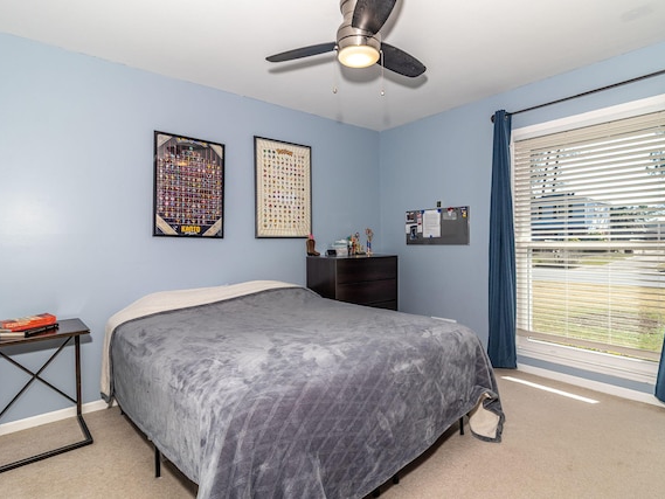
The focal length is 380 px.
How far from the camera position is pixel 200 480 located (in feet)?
4.33

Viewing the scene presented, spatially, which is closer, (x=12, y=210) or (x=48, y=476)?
(x=48, y=476)

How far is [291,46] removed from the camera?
106 inches

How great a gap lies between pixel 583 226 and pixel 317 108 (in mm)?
2691

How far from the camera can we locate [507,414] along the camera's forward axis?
2.54 metres

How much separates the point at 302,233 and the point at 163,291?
1450mm

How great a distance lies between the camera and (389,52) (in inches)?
81.0

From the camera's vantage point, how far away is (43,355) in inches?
105

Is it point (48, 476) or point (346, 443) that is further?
point (48, 476)

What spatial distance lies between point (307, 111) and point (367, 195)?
3.96ft

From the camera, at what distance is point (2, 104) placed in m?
2.51

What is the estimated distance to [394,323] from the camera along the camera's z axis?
7.44 ft

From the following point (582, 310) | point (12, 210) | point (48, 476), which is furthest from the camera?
point (582, 310)

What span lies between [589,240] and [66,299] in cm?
399

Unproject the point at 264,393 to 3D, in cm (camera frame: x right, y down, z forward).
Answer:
(-24, 52, 138)

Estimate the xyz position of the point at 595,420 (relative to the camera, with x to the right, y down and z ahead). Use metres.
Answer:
(1.74, 1.13, 2.41)

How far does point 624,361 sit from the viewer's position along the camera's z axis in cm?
277

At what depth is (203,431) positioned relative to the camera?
1.35 metres

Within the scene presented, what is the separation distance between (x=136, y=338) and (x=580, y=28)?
3.42 metres

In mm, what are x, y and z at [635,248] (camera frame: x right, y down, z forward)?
(2280, -9, 2734)

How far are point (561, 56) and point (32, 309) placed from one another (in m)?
4.18

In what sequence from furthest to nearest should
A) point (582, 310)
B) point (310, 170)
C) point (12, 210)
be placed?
point (310, 170) > point (582, 310) > point (12, 210)

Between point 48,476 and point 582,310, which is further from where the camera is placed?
point 582,310
